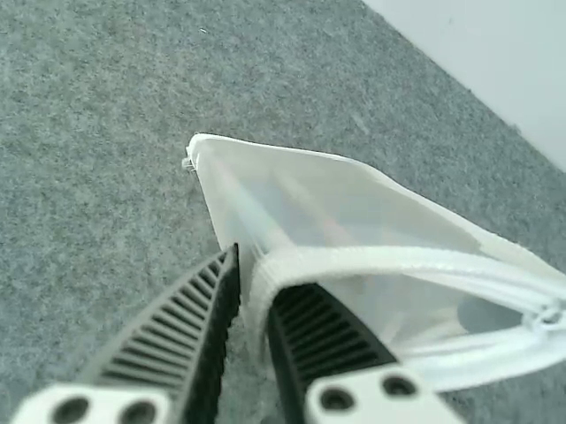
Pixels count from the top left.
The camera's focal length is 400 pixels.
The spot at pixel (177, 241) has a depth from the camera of 25.4 centimetres.
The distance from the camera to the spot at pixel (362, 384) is 7.5 centimetres.
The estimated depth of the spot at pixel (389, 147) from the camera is 33.1 centimetres.
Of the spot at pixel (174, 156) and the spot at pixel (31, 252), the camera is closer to the spot at pixel (31, 252).
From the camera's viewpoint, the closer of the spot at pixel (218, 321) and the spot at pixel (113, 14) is the spot at pixel (218, 321).
